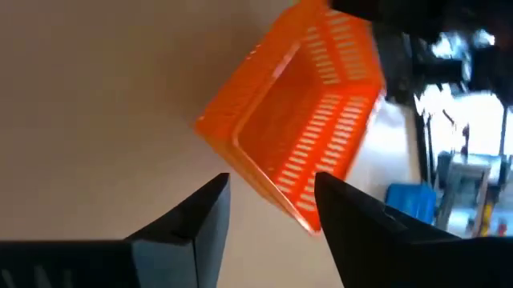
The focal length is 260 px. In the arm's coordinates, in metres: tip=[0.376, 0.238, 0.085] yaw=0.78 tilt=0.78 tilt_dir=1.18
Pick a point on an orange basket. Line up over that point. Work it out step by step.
Orange basket: at (282, 122)
Going straight down, the gripper lands at: (171, 161)
Gap right in the picture ≈ 0.116 m
Gap up in the picture ≈ 0.027 m
Picture right, in the arm's axes = (cos(yaw), sin(yaw)) = (cos(0.78), sin(0.78)) = (0.711, 0.703)
Picture up, in the arm's axes = (-sin(yaw), cos(yaw)) = (-0.703, 0.711)
Move = gap right · picture right + gap up · picture up = 0.116 · (0.711, 0.703) + 0.027 · (-0.703, 0.711) = (0.063, 0.101) m
New position = tip + move = (0.376, 0.238) + (0.063, 0.101) = (0.439, 0.339) m
Length of the move = √(0.063² + 0.101²) = 0.119 m
Already lined up (within 0.02 m)? 0.119 ≥ 0.02, so no
